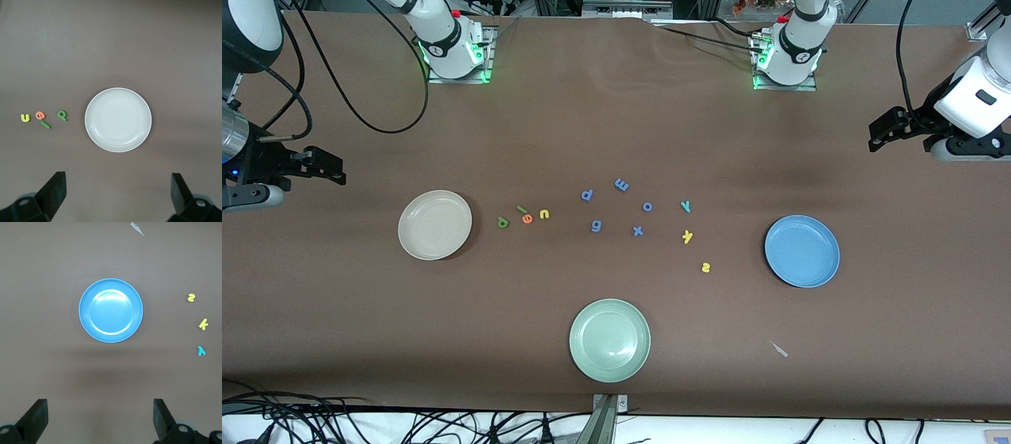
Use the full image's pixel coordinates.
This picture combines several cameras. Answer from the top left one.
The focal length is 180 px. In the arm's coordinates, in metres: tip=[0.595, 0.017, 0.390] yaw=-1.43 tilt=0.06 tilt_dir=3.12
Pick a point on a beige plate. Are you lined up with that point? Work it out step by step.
Beige plate: at (117, 119)
Going straight down, the gripper lands at: (128, 109)
Error right in the picture ≈ -0.033 m
Error up in the picture ≈ -0.032 m
Picture right, in the arm's axes = (cos(yaw), sin(yaw)) = (cos(-1.43), sin(-1.43)) = (0.140, -0.990)
Picture up, in the arm's axes = (-sin(yaw), cos(yaw)) = (0.990, 0.140)
Move = error right · picture right + error up · picture up = -0.033 · (0.140, -0.990) + (-0.032) · (0.990, 0.140) = (-0.036, 0.028) m
Target = tip + move = (0.595, 0.017) + (-0.036, 0.028) = (0.559, 0.045) m
Distance to move = √((-0.036)² + 0.028²) = 0.046 m
Lined up (within 0.02 m)? 0.046 ≥ 0.02, so no
